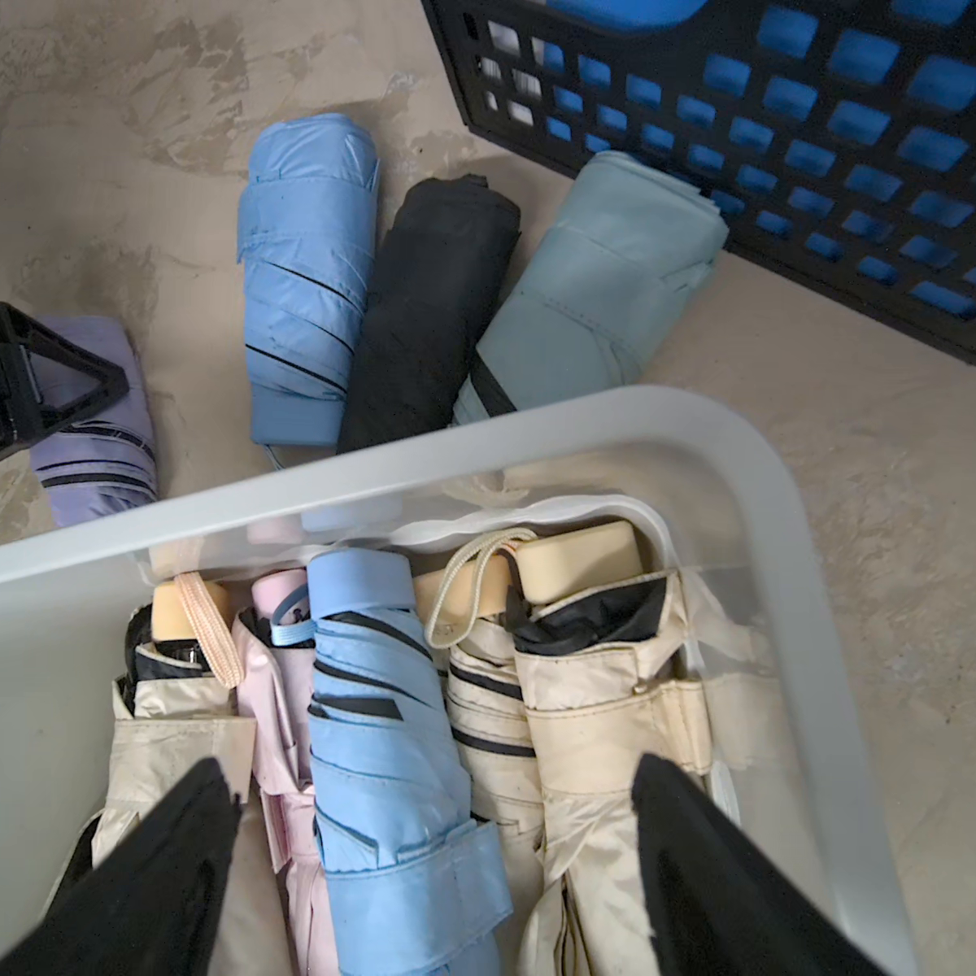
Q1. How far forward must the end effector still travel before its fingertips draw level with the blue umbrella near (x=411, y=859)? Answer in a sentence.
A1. The remaining forward travel before the fingers are even with the blue umbrella near (x=411, y=859) is 50 millimetres.

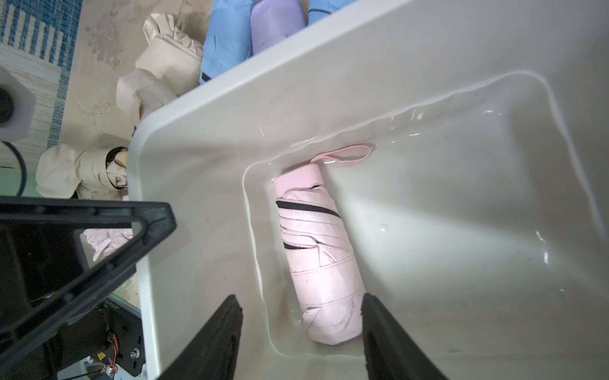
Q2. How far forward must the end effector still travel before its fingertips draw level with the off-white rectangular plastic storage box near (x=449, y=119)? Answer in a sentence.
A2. The remaining forward travel before the fingers are even with the off-white rectangular plastic storage box near (x=449, y=119) is 146 millimetres.

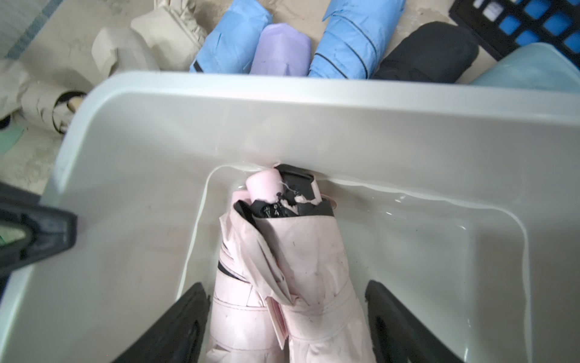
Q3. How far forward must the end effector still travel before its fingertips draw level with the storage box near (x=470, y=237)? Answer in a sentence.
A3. The remaining forward travel before the fingers are even with the storage box near (x=470, y=237) is 85 millimetres.

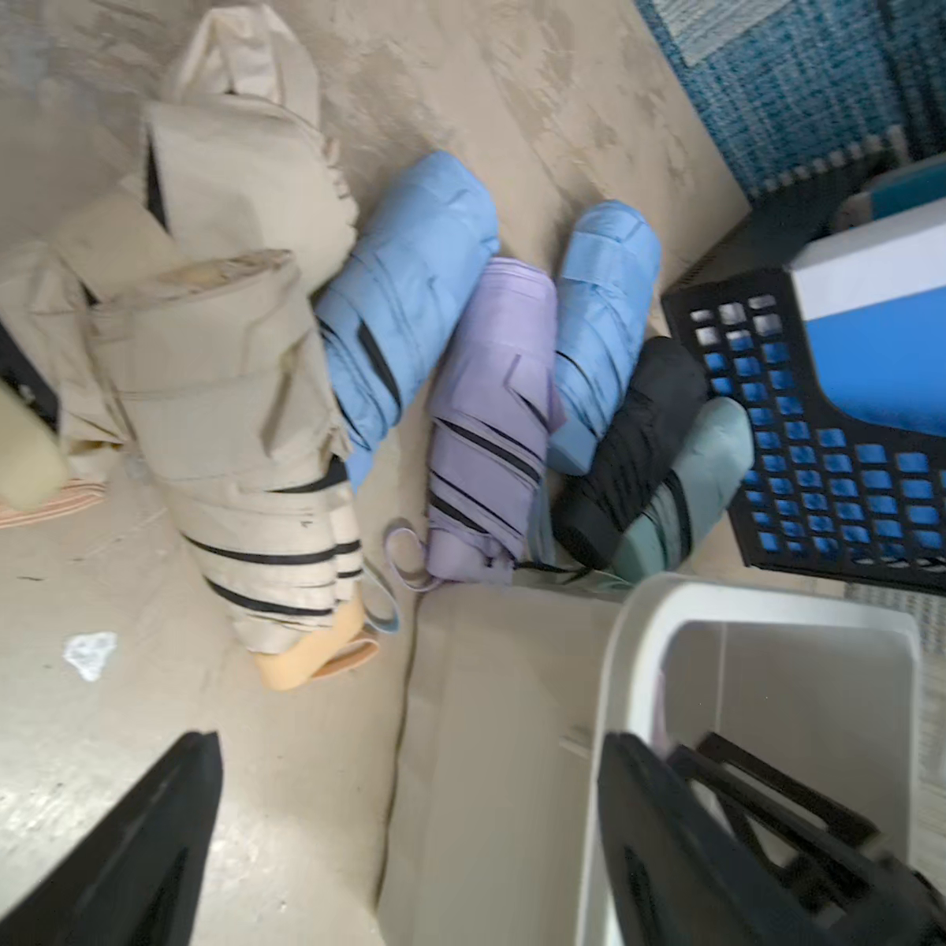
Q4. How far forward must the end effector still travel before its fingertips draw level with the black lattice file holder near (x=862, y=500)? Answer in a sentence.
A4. The remaining forward travel before the fingers are even with the black lattice file holder near (x=862, y=500) is 271 millimetres.

